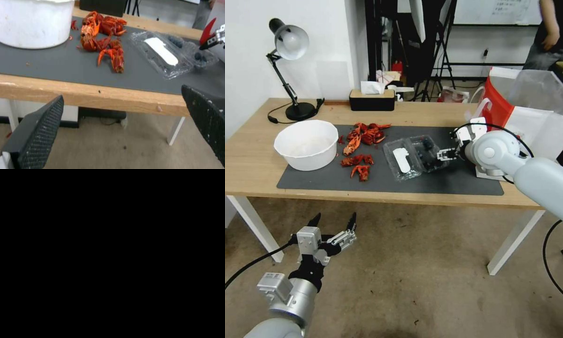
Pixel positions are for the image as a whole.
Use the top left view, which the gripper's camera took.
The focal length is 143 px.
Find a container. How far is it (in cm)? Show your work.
Location: (174, 53)
Opposite edges: (132, 42), (200, 69)
Size in pixels = √((200 − 132)² + (69 − 42)²) = 73 px
Actual size ≈ 21.8 cm
Distance from the camera = focal length × actual size / size in pixels = 143 × 21.8 / 73 = 42.7 cm
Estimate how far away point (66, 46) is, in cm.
36.7
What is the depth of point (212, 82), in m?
0.380
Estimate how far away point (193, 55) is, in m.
0.462
